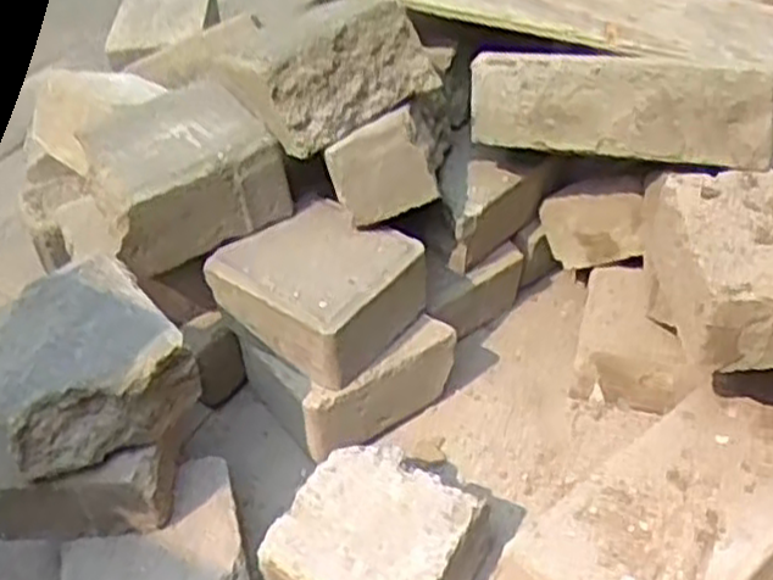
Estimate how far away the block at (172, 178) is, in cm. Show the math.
Opposite edges: (101, 213), (276, 140)
Real size ≈ 13.0 cm
Size in the image = sqrt((276 - 101)^2 + (213 - 140)^2) = 190 px
Focal length ≈ 910 px
Depth = focal length * real size / size in the image = 910 * 13.0 / 190 = 62.3 cm
